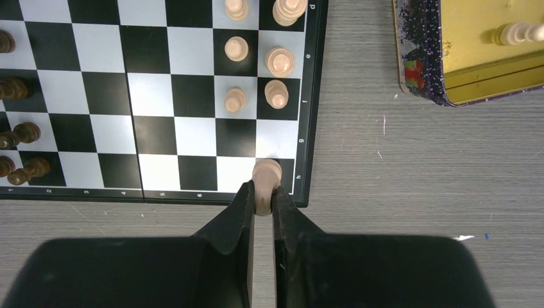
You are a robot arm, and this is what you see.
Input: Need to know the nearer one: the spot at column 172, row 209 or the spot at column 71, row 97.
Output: The spot at column 71, row 97.
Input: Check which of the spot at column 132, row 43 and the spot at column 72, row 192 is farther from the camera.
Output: The spot at column 72, row 192.
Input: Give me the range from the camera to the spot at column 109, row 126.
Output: 21.4 cm.
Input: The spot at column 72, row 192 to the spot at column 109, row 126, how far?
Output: 7.3 cm.
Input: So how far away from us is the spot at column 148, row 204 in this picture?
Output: 25.8 cm.
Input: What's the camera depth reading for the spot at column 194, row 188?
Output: 23.5 cm.
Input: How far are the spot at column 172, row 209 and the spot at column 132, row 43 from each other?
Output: 14.6 cm.
